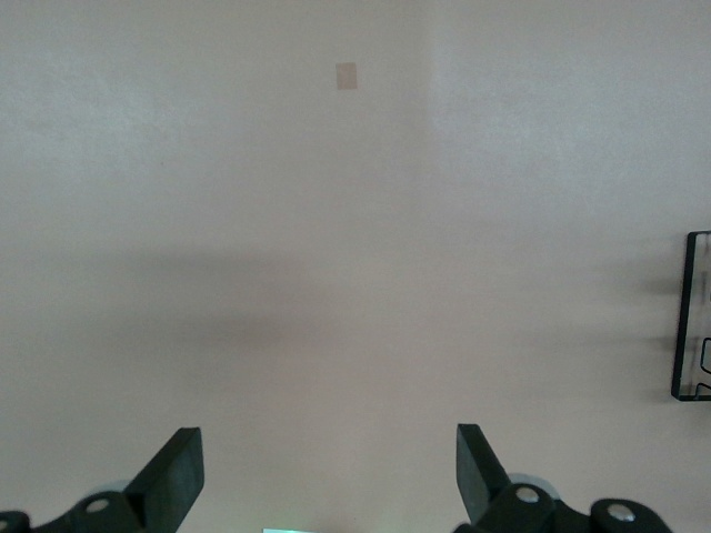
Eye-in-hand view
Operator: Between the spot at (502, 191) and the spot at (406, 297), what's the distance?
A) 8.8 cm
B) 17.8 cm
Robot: B
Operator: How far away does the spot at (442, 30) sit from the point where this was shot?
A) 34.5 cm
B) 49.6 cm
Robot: B
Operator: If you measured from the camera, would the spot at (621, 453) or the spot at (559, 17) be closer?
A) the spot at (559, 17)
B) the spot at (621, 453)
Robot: A
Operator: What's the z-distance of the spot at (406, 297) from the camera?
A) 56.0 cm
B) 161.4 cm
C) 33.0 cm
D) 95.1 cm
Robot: A
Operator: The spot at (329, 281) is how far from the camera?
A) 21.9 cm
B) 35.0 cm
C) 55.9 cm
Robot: C
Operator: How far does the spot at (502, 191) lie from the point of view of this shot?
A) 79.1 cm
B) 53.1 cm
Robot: B
